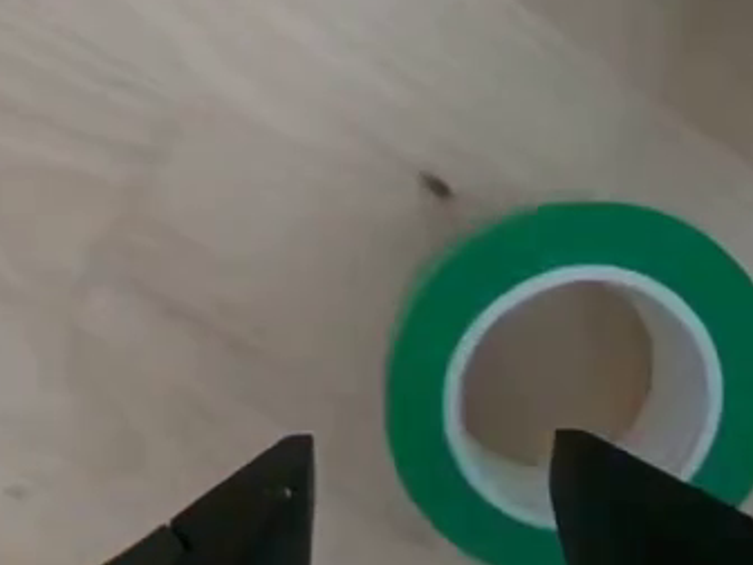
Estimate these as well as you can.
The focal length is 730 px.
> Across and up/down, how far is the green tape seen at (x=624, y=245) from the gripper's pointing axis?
right: 2.9 centimetres / up: 3.0 centimetres
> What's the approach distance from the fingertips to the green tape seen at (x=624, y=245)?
~1.1 centimetres
